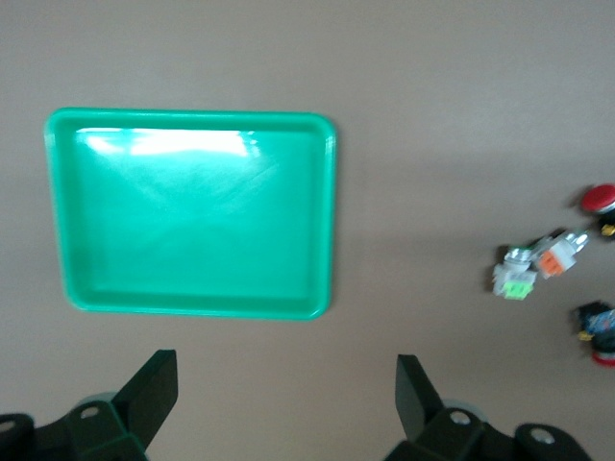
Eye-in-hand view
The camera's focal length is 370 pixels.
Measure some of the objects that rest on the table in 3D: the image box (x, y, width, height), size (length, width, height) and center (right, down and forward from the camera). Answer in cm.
1. green plastic tray: [45, 109, 290, 211], [33.6, 25.0, 2.4], [-13.9, -1.6, 46.1] cm

